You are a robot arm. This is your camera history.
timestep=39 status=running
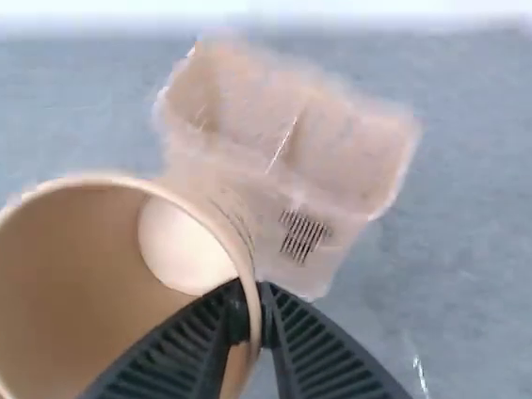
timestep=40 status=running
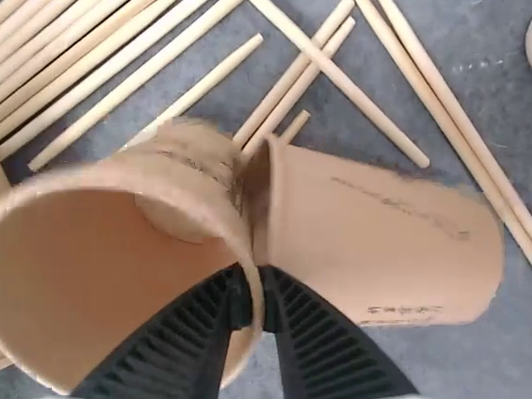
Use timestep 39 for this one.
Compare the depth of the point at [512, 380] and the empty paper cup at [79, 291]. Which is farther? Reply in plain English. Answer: The point at [512, 380] is further.
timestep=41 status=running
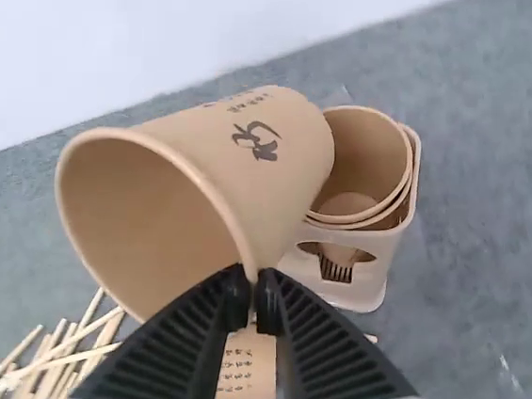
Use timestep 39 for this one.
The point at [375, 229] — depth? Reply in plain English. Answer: The point at [375, 229] sits about 389 millimeters away.
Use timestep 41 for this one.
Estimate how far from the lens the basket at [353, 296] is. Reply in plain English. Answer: About 342 millimeters from the camera.
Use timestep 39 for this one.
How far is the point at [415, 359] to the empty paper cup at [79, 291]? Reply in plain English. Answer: 276 millimeters or so.
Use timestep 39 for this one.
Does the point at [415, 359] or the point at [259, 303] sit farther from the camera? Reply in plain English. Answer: That would be the point at [415, 359].
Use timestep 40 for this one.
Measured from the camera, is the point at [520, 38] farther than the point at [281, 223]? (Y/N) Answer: Y
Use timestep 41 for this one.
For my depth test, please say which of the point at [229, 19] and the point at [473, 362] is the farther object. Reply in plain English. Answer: The point at [229, 19] is more distant.
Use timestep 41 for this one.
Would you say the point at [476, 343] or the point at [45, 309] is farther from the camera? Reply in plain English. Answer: The farther one is the point at [45, 309].
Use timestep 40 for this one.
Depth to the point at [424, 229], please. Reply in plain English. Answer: Maybe 165 millimeters.
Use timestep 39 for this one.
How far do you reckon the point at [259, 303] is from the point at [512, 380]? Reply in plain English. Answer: It's about 316 millimeters.
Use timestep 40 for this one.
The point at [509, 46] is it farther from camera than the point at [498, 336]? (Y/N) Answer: N
